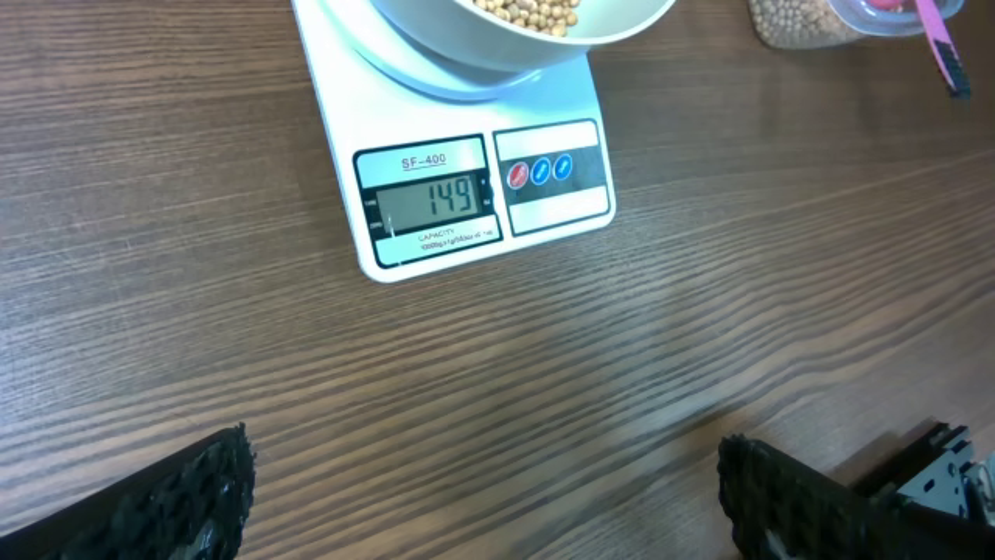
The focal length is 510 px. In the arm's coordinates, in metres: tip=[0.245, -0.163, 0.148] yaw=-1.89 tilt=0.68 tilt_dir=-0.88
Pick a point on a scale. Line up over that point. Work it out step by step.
Scale: at (471, 150)
Spot straight below the gripper: (363, 383)
Gap right in the image ≈ 0.046 m
Gap up in the image ≈ 0.116 m
Image right, in the arm's axes = (cos(yaw), sin(yaw)) = (cos(-1.89), sin(-1.89)) = (-0.314, -0.949)
Image up, in the arm's axes = (-sin(yaw), cos(yaw)) = (0.949, -0.314)
Move = gap right × image right + gap up × image up = 0.046 × (-0.314, -0.949) + 0.116 × (0.949, -0.314) = (0.096, -0.080) m
Goal = tip + move = (0.245, -0.163) + (0.096, -0.080) = (0.341, -0.243) m
Distance to move = √(0.096² + (-0.080)²) = 0.125 m
Lined up before moving (within 0.02 m)? 0.125 ≥ 0.02, so no
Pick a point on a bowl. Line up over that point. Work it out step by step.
Bowl: at (446, 24)
Spot straight below the gripper: (363, 383)
Gap right in the image ≈ 0.012 m
Gap up in the image ≈ 0.137 m
Image right, in the arm's axes = (cos(yaw), sin(yaw)) = (cos(-1.89), sin(-1.89)) = (-0.314, -0.949)
Image up, in the arm's axes = (-sin(yaw), cos(yaw)) = (0.949, -0.314)
Move = gap right × image right + gap up × image up = 0.012 × (-0.314, -0.949) + 0.137 × (0.949, -0.314) = (0.126, -0.054) m
Goal = tip + move = (0.245, -0.163) + (0.126, -0.054) = (0.371, -0.217) m
Distance to move = √(0.126² + (-0.054)²) = 0.137 m
Lined up before moving (within 0.02 m)? 0.137 ≥ 0.02, so no
